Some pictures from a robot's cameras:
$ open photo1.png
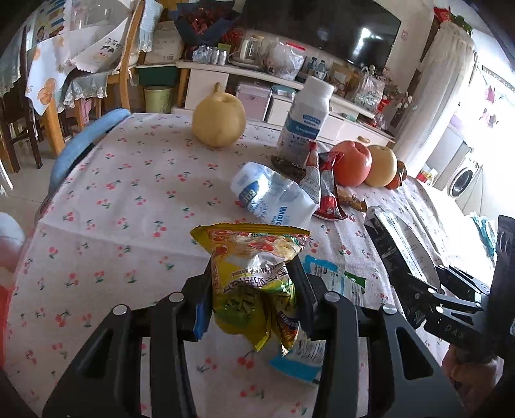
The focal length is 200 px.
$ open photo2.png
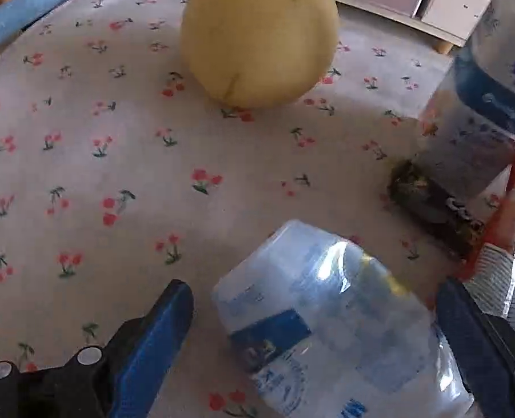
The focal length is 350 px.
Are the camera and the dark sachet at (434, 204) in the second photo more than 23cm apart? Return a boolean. false
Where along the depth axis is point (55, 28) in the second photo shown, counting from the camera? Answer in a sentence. From the look of it, point (55, 28) in the second photo shown is 20.1cm from the camera.
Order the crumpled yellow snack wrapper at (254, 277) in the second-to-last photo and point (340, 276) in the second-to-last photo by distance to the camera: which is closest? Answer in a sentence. In the depth comparison of the crumpled yellow snack wrapper at (254, 277) in the second-to-last photo and point (340, 276) in the second-to-last photo, the closer one is the crumpled yellow snack wrapper at (254, 277) in the second-to-last photo.
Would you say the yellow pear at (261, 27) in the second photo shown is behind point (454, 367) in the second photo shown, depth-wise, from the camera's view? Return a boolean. true
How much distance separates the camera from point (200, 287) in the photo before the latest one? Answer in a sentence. Along the camera's viewing axis, point (200, 287) in the photo before the latest one is 8.3cm out.
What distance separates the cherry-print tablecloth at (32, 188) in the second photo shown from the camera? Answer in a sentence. The image puts the cherry-print tablecloth at (32, 188) in the second photo shown at a depth of 14.0cm.
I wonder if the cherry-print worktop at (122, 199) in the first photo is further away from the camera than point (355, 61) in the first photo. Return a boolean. false
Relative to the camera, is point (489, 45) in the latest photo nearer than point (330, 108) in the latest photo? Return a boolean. true
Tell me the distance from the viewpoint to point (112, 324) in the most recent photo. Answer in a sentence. Point (112, 324) in the most recent photo has a depth from the camera of 11.7cm.
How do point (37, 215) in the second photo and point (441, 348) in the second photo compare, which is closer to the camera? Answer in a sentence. For point (37, 215) in the second photo versus point (441, 348) in the second photo, closer to the camera is point (441, 348) in the second photo.
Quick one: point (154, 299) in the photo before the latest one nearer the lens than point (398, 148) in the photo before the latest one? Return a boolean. true
